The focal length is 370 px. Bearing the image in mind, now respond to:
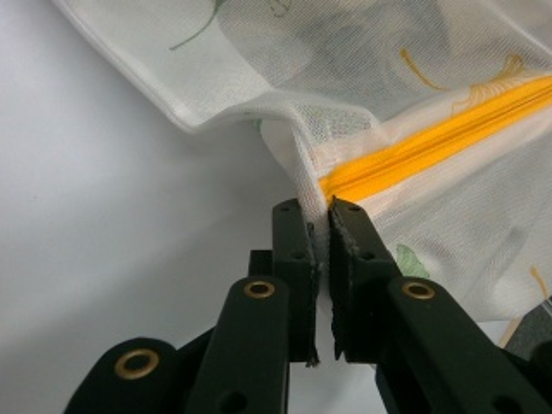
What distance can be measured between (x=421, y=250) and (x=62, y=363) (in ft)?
0.428

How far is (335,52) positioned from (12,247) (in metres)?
0.169

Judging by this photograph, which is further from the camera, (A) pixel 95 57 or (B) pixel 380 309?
(A) pixel 95 57

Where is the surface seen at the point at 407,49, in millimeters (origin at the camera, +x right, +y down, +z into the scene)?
(68, -82, 191)

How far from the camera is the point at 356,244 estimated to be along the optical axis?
8.4cm

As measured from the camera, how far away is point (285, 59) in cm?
19.9

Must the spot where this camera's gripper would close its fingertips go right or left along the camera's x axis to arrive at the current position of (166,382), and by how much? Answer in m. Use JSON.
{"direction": "left", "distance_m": 0.028}

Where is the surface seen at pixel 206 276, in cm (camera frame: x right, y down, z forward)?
(-2.7, 2.7, 14.7)

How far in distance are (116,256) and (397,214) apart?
10.5cm

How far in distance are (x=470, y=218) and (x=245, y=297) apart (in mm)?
132

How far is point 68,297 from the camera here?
0.128m

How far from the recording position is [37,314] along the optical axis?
122mm

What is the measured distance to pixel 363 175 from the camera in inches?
5.03

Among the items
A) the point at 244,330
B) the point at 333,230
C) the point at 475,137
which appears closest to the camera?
the point at 244,330

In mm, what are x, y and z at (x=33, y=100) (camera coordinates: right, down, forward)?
(-103, -45, 160)

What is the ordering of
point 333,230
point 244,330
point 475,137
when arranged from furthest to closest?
point 475,137 > point 333,230 > point 244,330

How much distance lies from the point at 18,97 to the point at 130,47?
0.052 meters

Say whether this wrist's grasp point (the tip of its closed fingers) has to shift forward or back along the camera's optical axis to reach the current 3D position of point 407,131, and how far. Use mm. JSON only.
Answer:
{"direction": "forward", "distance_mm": 29}

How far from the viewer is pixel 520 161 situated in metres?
0.171

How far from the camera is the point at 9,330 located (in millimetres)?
118

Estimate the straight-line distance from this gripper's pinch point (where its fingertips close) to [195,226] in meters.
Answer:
0.063

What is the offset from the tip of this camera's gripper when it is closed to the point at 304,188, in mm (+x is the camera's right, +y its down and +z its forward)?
(-4, -12, 2)

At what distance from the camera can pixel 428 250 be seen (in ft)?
0.481

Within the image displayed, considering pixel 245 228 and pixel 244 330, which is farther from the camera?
pixel 245 228

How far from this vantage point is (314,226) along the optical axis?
0.110m

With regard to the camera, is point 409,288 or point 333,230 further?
point 333,230

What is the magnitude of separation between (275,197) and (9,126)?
0.113m
